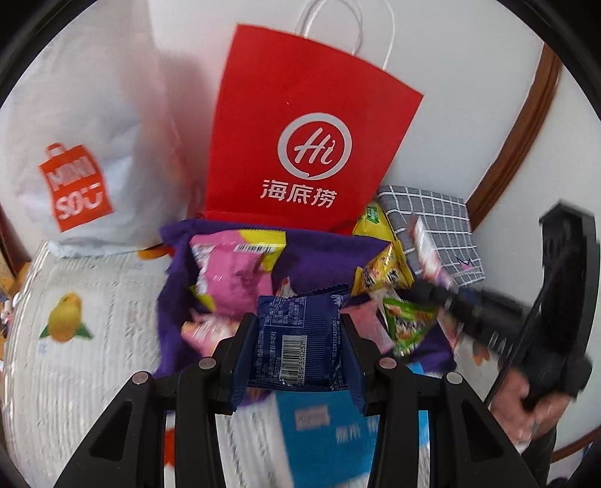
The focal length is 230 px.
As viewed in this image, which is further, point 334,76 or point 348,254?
point 348,254

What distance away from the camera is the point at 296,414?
13.6 centimetres

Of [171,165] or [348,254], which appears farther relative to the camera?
[348,254]

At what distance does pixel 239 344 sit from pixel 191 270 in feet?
0.537

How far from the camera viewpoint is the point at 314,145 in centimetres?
22.9

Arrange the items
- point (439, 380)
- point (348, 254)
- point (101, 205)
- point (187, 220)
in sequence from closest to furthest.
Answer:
point (439, 380) → point (101, 205) → point (187, 220) → point (348, 254)

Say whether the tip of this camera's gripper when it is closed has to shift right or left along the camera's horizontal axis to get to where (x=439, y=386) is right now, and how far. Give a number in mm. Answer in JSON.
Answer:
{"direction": "right", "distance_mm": 54}

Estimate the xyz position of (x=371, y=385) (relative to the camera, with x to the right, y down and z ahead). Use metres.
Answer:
(0.026, 0.043, 0.069)

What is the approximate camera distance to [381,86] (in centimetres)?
18.4

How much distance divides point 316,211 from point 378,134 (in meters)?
0.131

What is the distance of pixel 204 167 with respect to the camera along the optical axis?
1.039 ft

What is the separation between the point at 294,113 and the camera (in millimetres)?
198

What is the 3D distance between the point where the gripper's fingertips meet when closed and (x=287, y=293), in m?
0.112

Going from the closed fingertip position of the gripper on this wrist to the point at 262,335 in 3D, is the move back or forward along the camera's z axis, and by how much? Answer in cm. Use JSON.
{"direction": "back", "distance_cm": 2.3}

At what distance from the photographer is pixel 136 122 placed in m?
0.136

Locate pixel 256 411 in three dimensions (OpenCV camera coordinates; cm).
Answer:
(-3.6, 13.7, 17.6)

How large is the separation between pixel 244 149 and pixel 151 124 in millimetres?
102

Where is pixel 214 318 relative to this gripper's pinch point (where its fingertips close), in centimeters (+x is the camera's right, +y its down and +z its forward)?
(-6.5, 1.2, 4.4)

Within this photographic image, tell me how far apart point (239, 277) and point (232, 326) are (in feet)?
0.159

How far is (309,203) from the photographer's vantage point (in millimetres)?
292

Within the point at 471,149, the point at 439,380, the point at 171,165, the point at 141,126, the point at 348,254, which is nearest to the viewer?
the point at 439,380

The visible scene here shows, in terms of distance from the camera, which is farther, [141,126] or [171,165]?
[171,165]

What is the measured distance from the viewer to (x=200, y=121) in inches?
10.34

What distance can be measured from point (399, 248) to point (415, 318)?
92mm

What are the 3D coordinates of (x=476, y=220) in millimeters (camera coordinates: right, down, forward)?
(549, -123, 539)

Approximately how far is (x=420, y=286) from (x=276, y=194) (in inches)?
7.57

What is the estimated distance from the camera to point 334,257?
1.125ft
